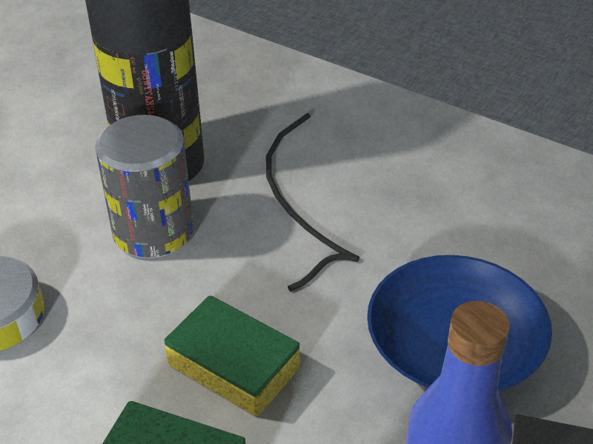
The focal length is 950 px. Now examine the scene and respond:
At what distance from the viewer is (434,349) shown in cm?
76.8

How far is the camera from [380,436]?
2.341ft

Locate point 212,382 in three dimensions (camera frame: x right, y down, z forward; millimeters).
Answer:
(-65, 124, 735)

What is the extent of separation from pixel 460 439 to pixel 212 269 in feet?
1.190

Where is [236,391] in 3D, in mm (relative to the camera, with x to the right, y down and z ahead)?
(-46, 128, 720)

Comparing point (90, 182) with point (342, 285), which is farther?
point (90, 182)

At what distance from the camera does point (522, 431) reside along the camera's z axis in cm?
70.2

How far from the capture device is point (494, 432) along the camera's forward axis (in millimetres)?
530

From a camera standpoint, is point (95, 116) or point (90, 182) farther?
point (95, 116)

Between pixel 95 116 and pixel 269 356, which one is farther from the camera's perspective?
pixel 95 116

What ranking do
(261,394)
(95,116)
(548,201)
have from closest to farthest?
(261,394) < (548,201) < (95,116)

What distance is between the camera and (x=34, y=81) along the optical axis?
1.050 m

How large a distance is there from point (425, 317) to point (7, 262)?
0.354m

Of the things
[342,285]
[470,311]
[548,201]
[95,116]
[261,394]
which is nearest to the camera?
[470,311]

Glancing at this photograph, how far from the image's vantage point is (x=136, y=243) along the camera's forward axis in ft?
2.738

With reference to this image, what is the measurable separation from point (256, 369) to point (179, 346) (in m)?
0.064

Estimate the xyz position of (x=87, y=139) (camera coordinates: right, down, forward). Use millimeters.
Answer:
(-215, -85, 975)

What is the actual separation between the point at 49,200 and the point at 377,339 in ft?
1.173

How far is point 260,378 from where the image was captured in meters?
0.714

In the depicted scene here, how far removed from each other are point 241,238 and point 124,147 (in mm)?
143

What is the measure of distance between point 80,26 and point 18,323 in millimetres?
485

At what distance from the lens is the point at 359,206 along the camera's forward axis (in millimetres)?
899

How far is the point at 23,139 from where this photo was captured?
97.6 centimetres
